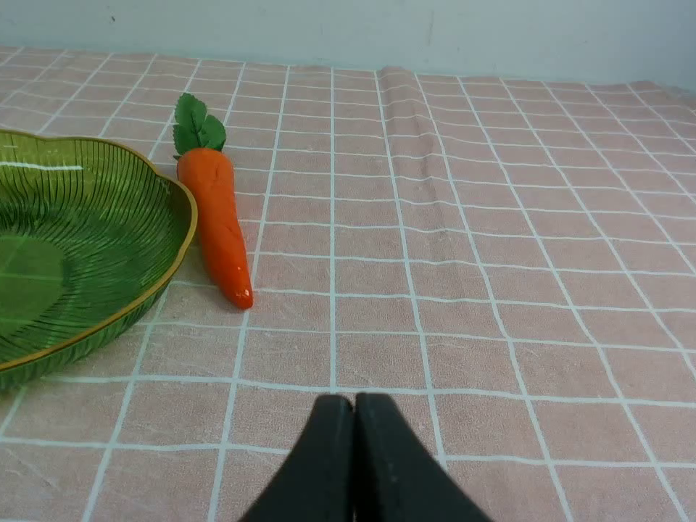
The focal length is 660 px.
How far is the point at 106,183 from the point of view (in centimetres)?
43.2

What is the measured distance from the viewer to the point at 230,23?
2.266 ft

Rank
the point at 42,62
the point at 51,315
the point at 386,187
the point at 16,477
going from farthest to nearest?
the point at 42,62 → the point at 386,187 → the point at 51,315 → the point at 16,477

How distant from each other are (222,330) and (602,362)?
202mm

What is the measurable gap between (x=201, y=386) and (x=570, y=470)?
0.562 ft

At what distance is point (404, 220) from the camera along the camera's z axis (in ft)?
1.507

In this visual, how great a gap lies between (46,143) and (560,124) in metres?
0.449

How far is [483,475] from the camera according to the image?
28.3cm

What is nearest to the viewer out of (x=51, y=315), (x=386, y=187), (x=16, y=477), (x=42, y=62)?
(x=16, y=477)

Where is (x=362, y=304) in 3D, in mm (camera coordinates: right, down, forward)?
(8, 25, 375)

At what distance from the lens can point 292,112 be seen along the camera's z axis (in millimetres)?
607

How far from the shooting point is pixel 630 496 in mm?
282

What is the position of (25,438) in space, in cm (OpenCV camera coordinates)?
(-13.7, 7.6, 27.6)

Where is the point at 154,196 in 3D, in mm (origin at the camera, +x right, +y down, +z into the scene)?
(-122, -40, 412)

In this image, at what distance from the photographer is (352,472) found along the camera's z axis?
0.093 metres

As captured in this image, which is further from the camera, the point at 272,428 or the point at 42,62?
the point at 42,62

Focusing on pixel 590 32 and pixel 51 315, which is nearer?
pixel 51 315

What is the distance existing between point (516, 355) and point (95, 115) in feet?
1.363

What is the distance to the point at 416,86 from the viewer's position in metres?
0.683

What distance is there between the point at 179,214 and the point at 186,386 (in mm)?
119

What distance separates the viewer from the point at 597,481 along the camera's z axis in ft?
0.944

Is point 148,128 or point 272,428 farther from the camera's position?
point 148,128

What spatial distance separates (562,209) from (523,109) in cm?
20.0
